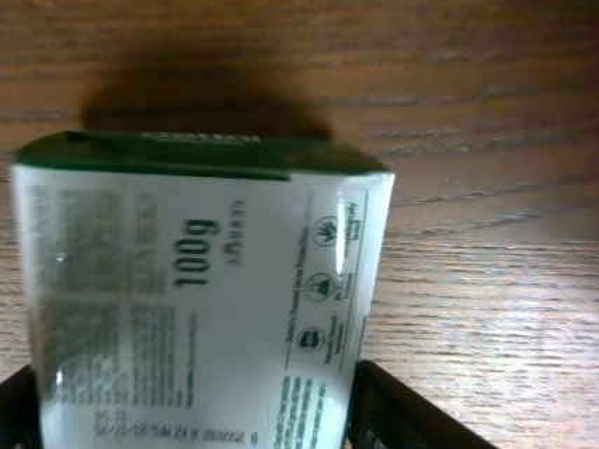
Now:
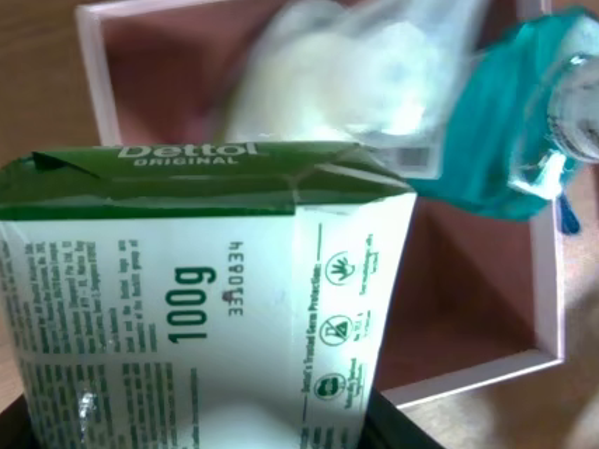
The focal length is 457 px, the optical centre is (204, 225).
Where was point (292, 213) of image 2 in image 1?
moved
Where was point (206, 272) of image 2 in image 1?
moved
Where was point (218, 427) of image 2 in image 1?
moved
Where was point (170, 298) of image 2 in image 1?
moved
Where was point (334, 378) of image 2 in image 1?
moved
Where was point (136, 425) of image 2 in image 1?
moved
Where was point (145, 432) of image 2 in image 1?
moved
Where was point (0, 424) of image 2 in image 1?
on the gripper
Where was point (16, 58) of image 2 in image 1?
out of view
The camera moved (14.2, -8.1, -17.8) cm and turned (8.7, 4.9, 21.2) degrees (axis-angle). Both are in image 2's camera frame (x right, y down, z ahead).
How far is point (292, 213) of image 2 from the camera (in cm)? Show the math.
Same point in image 1: it moved, so can't triangulate
Depth ≈ 5.5 cm
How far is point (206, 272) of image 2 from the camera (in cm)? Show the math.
Same point in image 1: it moved, so can't triangulate
Depth ≈ 5.8 cm
